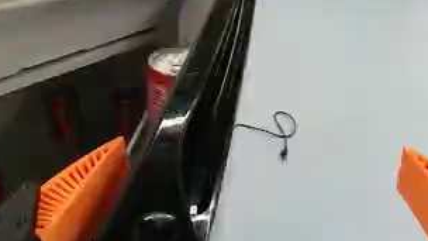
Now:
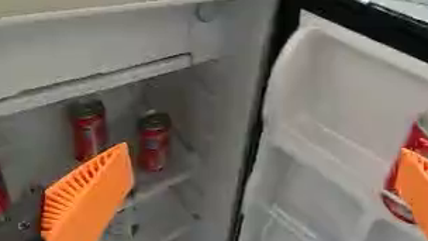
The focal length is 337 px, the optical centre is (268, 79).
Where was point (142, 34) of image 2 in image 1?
[115, 12]
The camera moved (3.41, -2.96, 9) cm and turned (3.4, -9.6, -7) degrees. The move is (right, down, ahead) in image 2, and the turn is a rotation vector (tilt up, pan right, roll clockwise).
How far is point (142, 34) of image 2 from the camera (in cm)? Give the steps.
Match in image 1: (115, 12)
Lens distortion: small
With the camera's turn undone = (115, 12) rotated by (-3.4, 9.6, 7) degrees = (187, 22)
Disparity in x = 187 - 142 = 45 px
Pixels from centre = 187 - 268 = -81 px
Depth = (focal length * move right - pixels from centre * move ahead) / disparity = (337 * 3.41 - (-81) * 9) / 45 = (1149.17 - (-729)) / 45 = 1878.17 / 45 = 41.7 cm
